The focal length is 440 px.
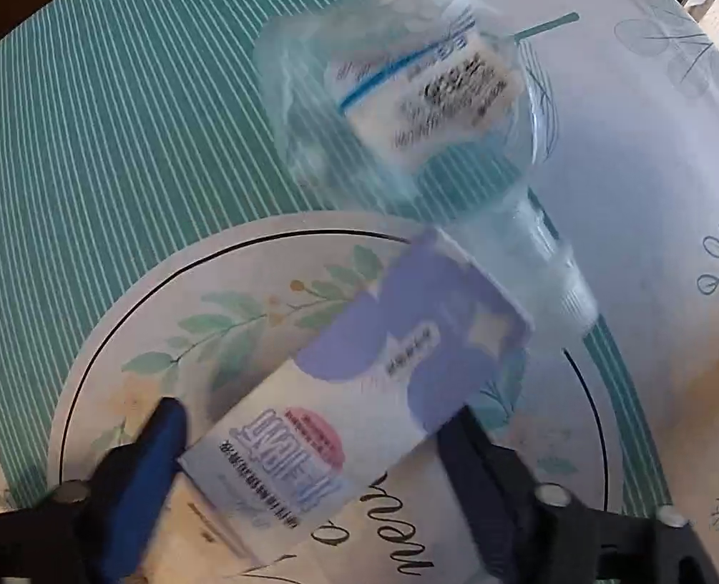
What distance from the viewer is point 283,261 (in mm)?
138

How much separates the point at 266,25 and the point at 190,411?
0.506ft

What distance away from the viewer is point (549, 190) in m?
0.141

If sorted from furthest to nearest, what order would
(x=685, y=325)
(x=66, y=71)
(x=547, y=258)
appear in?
(x=66, y=71) > (x=685, y=325) > (x=547, y=258)

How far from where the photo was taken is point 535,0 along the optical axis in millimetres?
159

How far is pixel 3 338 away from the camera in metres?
0.134

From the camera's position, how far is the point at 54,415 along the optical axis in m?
0.129

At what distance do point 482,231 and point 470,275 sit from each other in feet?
0.055

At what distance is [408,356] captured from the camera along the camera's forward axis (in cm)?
9.7

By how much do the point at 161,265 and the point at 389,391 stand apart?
0.298 ft

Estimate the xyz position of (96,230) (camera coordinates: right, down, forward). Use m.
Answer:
(-0.097, -0.023, 0.142)

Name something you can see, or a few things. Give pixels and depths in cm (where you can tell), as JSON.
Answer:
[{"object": "purple-and-white carton", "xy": [365, 396], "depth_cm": 9.5}, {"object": "clear plastic bottle", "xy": [401, 110]}, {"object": "tablecloth", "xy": [94, 153], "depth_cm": 14.8}]

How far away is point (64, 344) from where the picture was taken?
0.134 metres

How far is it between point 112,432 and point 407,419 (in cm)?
10.2

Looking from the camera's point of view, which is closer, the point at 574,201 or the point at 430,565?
the point at 430,565

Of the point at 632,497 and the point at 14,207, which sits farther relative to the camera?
the point at 14,207

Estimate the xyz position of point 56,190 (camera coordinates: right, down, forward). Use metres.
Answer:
(-0.123, -0.043, 0.146)

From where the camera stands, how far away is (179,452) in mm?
98
